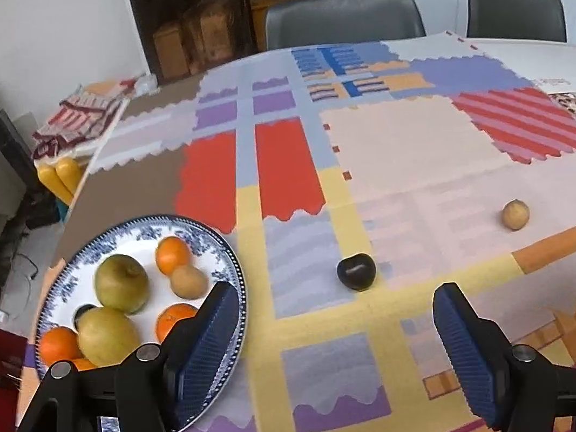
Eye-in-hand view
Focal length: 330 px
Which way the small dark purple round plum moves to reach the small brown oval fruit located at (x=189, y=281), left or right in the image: left.
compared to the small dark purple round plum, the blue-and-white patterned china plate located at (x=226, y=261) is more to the left in this shot.
